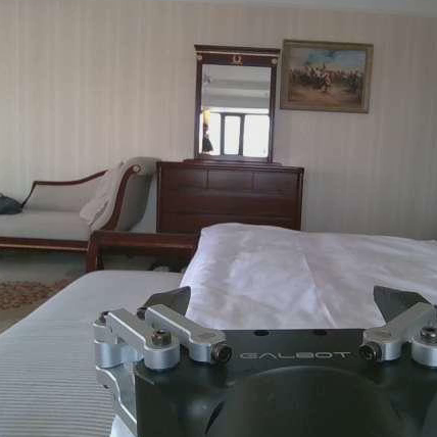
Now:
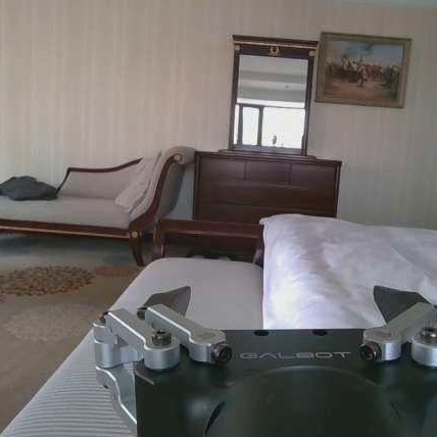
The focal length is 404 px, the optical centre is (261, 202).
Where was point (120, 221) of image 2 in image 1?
[81, 233]
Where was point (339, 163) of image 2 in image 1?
[302, 170]
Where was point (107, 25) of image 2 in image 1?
[70, 38]
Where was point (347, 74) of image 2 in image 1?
[311, 80]
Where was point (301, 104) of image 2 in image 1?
[266, 112]
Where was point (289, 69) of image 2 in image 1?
[253, 78]
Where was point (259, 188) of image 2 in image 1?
[222, 197]
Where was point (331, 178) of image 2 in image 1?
[294, 185]
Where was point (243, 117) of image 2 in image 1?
[209, 126]
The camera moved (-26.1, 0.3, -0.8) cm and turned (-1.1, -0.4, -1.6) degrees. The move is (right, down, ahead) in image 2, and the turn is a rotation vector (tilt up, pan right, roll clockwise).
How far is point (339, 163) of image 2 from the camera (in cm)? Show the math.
In image 1: (302, 170)
Lens distortion: small
Corrected for the turn = (302, 170) rotated by (1.1, 0.4, 1.6) degrees = (306, 163)
Disparity in x = 306 - 339 = -33 px
Pixels from centre = 306 - 261 = 45 px
Depth = (focal length * move right - pixels from centre * move ahead) / disparity = (404 * (-26.1) - 45 * (-0.8)) / (-33) = (-10544.4 - (-36)) / (-33) = -10508.4 / (-33) = 318.4 cm
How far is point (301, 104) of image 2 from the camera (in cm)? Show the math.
In image 1: (266, 112)
Lens distortion: small
Corrected for the turn = (266, 112) rotated by (1.1, 0.4, 1.6) degrees = (271, 104)
Disparity in x = 271 - 301 = -30 px
Pixels from centre = 271 - 261 = 10 px
Depth = (focal length * move right - pixels from centre * move ahead) / disparity = (404 * (-26.1) - 10 * (-0.8)) / (-30) = (-10544.4 - (-8)) / (-30) = -10536.4 / (-30) = 351.2 cm
